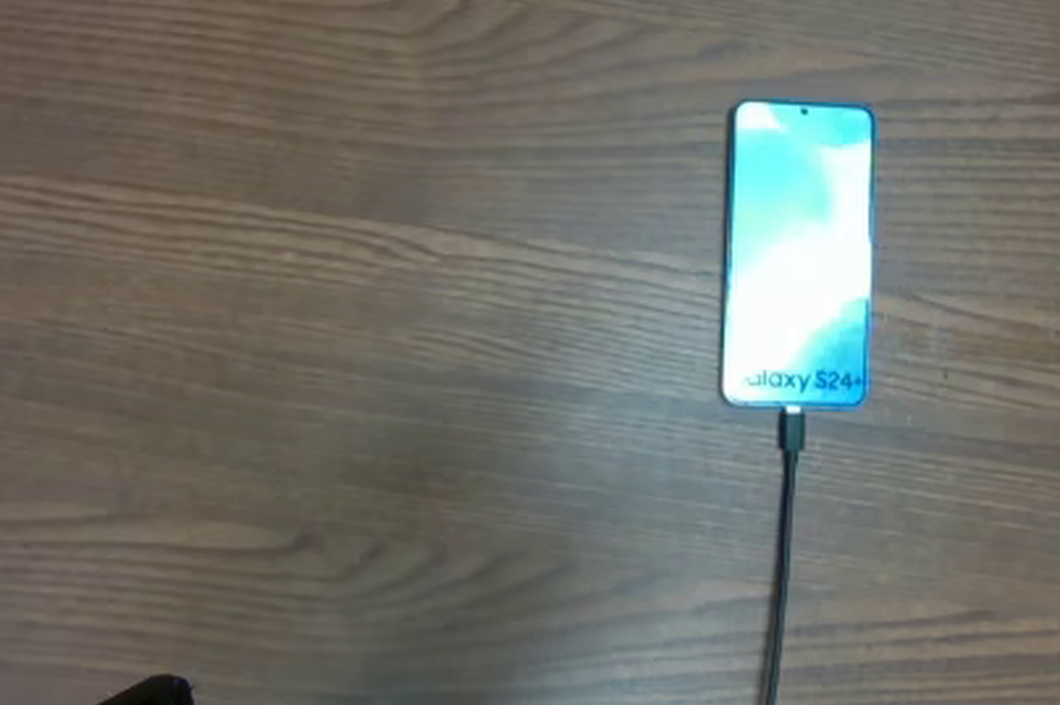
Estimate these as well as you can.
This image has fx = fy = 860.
Seen from the camera, the phone lies at a depth of 17 in.
The phone measures 3 in across.
Judging from the image, the phone is about 6 in long.
